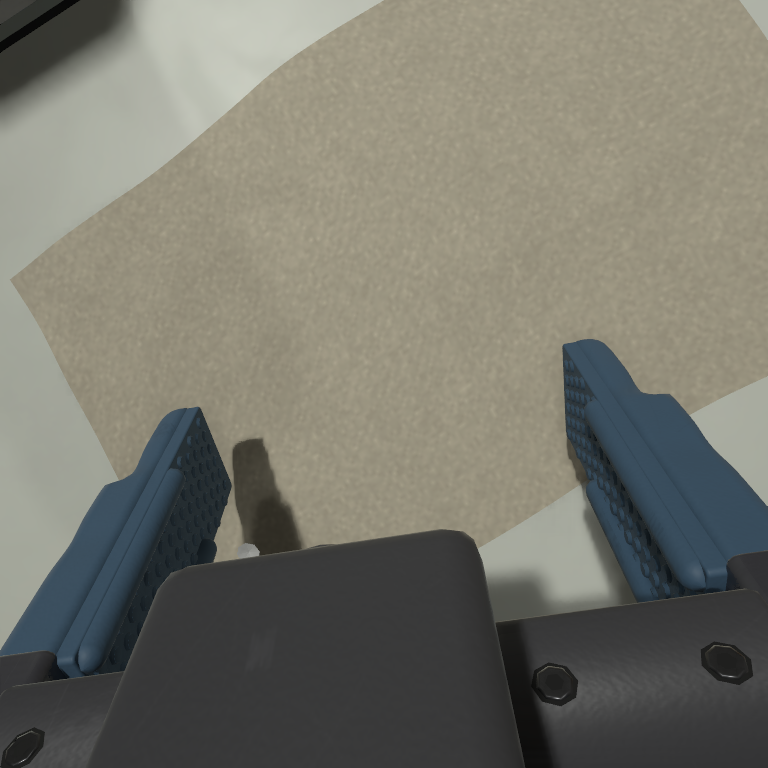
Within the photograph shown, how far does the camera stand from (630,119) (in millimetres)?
178

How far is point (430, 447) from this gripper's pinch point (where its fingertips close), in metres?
0.031

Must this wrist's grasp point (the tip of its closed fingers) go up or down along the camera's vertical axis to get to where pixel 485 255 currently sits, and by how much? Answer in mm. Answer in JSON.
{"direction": "up", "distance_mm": 49}

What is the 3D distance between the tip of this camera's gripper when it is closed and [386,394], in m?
0.028

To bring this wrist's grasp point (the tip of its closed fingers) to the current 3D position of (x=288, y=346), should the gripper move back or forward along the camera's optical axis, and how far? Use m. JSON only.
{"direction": "forward", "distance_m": 0.030}

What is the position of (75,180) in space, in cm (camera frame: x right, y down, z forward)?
(-10.3, -6.8, 19.5)

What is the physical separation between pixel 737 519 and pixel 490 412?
97 millimetres

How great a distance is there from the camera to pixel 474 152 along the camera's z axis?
7.18 inches

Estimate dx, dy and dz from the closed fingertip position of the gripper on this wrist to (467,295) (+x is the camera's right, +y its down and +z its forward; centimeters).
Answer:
(2.6, -3.7, 2.4)

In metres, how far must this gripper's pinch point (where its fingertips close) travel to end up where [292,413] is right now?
0.042

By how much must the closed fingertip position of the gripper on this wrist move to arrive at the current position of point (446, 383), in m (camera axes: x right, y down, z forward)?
(0.019, -0.010, 0.025)

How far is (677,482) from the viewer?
97mm

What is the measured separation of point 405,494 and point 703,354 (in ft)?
0.329

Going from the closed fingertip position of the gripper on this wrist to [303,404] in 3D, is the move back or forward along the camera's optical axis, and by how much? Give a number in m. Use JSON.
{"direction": "forward", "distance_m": 0.029}

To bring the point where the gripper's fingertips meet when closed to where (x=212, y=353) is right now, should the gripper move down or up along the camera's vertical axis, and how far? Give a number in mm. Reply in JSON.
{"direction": "up", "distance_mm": 19}

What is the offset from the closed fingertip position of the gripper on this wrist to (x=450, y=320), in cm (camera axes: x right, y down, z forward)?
(2.0, -2.9, 2.5)

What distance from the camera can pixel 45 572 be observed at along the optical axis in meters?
0.196

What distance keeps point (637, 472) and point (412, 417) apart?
0.089 m

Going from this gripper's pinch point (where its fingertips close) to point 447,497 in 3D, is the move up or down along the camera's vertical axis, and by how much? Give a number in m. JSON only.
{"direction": "down", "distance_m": 0.026}

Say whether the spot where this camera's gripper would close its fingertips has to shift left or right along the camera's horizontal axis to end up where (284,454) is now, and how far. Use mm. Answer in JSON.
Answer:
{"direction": "left", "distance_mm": 33}
